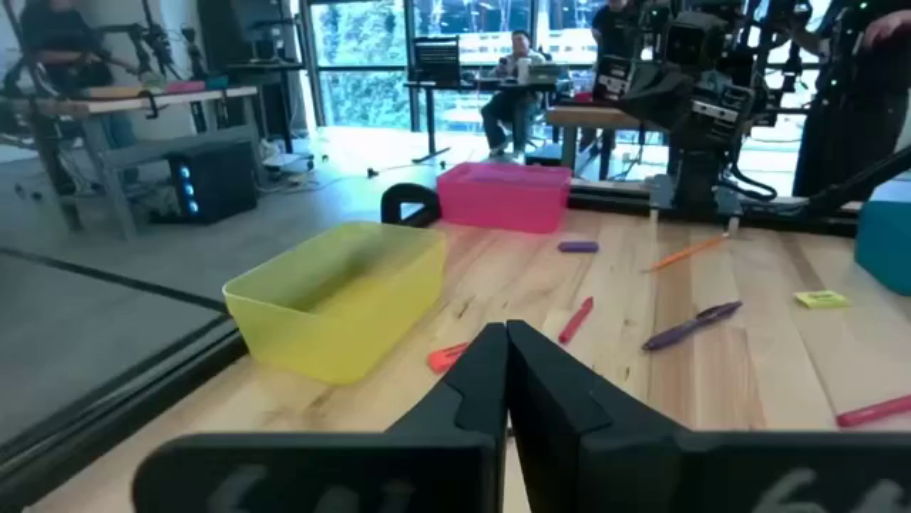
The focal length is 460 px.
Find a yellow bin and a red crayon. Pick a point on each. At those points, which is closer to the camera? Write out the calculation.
Yellow bin: pixel (330, 301), depth ≈ 47.5 cm
Red crayon: pixel (567, 334), depth ≈ 41.5 cm
Compare the depths: 41.5 < 47.5
Answer: red crayon
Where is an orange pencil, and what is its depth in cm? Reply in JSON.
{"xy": [713, 241], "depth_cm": 60.4}
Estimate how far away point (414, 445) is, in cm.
3.5
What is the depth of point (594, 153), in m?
2.900
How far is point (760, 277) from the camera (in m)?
0.513
